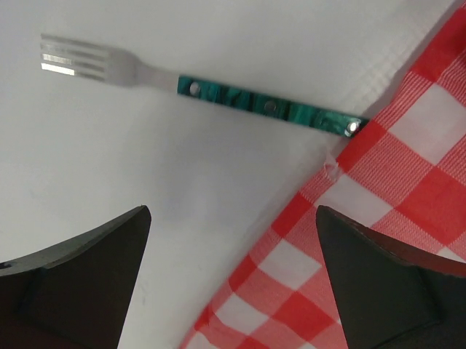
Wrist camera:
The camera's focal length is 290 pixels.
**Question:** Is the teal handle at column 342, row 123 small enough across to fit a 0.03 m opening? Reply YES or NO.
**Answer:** YES

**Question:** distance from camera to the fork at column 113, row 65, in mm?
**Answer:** about 185 mm

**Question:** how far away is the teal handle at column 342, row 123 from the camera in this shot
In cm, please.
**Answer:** about 14.7 cm

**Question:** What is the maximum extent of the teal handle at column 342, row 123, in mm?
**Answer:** about 107 mm

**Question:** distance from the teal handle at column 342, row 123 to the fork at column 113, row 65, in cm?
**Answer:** about 14.7 cm

